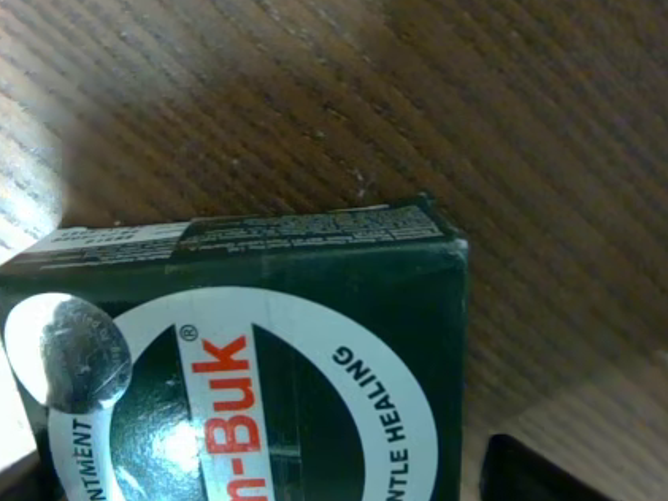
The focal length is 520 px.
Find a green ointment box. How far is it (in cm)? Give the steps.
Position in the image: (235, 346)
Endpoints: (20, 388), (462, 380)
Apparent span = sqrt((462 - 20)^2 + (388 - 380)^2) = 442 px
True span: about 6.0 cm
Depth = focal length * true span / apparent span = 520 * 6.0 / 442 = 7.1 cm
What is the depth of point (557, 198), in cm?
8.4
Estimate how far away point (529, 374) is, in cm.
9.8
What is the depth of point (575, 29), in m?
0.074
